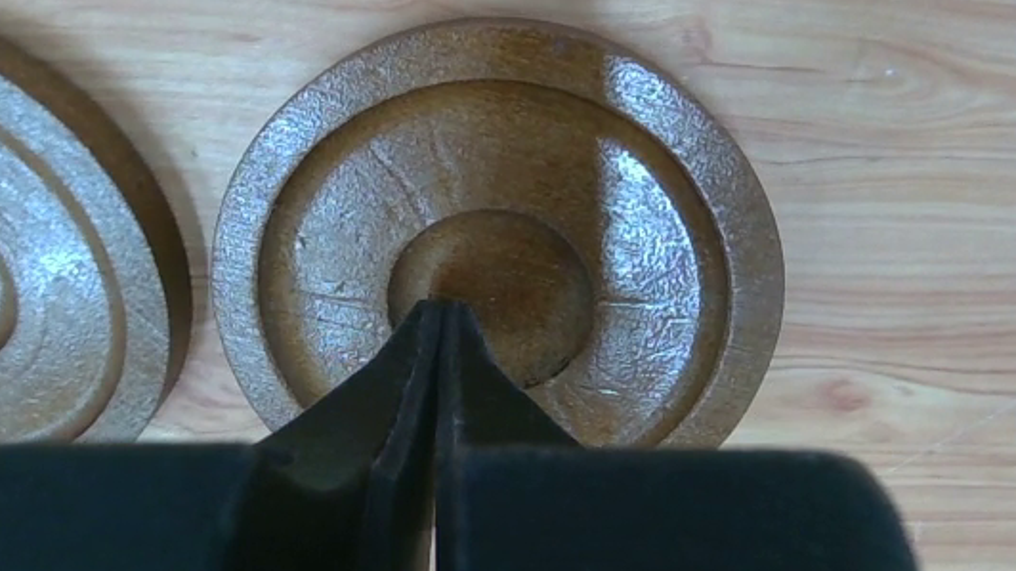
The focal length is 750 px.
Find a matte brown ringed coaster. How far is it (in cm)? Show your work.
Pixel: (514, 170)
Edges: (222, 214), (780, 244)
Size in the image = sqrt((780 - 222)^2 + (244 - 214)^2) = 559 px
Real size ≈ 10.5 cm
Depth = focal length * real size / size in the image = 750 * 10.5 / 559 = 14.1 cm
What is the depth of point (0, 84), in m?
0.131
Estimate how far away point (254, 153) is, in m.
0.138
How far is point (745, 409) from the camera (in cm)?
14.9
